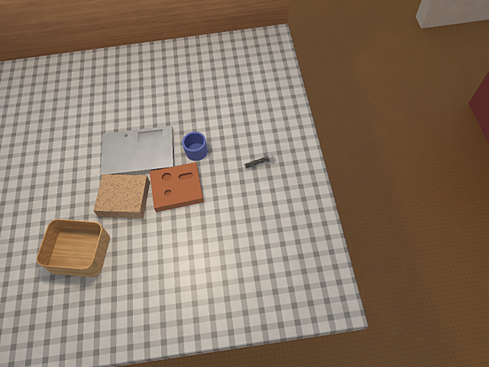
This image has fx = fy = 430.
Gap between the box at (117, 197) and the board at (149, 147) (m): 0.006
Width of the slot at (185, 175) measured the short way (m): 0.014
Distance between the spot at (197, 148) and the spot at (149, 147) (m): 0.108
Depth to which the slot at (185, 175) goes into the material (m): 0.008
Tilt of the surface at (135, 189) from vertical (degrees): 90
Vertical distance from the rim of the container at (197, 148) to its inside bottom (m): 0.038
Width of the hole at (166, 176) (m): 0.021
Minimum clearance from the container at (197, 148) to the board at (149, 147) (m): 0.025
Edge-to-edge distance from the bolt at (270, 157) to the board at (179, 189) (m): 0.102
